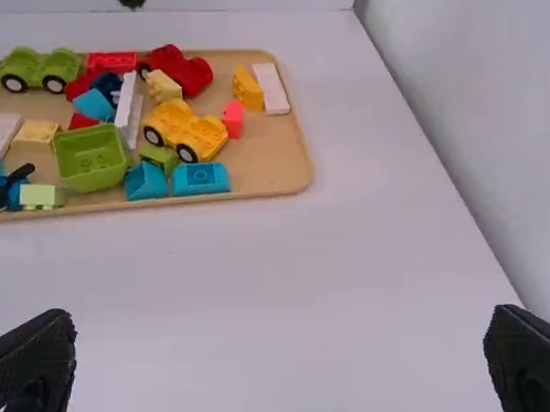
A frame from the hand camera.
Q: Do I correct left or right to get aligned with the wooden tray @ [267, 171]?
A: Left
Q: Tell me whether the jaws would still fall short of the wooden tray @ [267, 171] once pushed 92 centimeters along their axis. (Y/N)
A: N
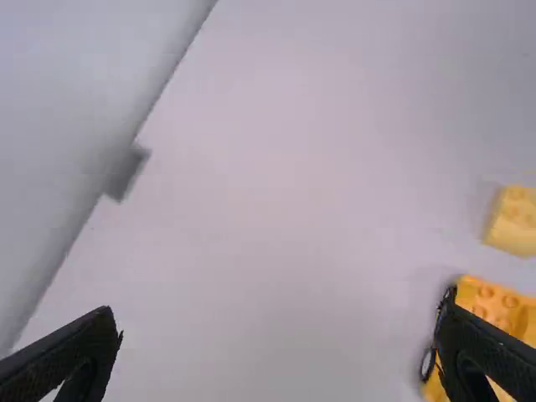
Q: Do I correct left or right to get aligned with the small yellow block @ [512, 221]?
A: Right
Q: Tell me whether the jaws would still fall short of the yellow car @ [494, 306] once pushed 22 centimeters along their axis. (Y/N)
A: N
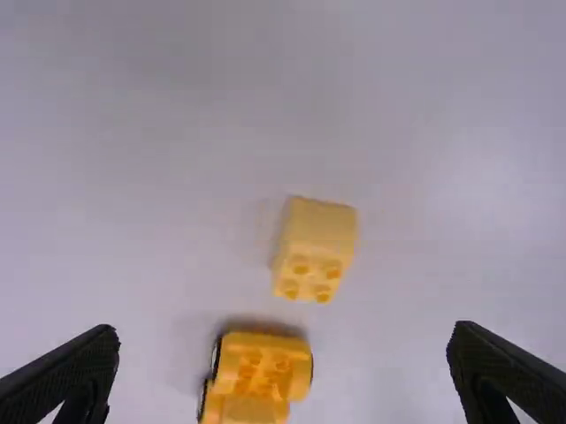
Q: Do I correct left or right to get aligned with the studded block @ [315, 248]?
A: Right
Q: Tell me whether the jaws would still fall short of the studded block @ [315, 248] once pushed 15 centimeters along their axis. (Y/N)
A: N
